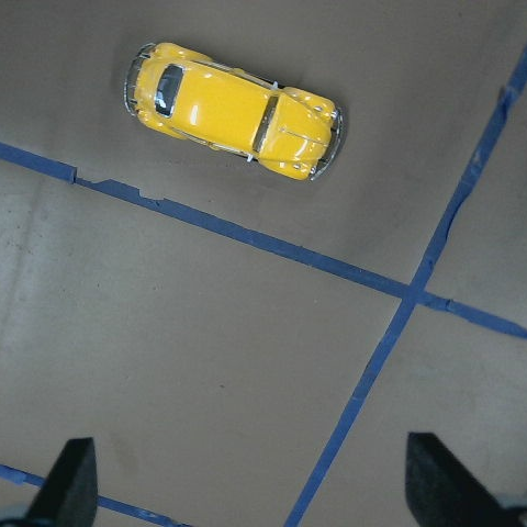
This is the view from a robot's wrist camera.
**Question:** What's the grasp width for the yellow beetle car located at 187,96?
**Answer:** 4.2 centimeters

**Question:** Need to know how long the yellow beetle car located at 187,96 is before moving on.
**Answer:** 13.3 centimeters

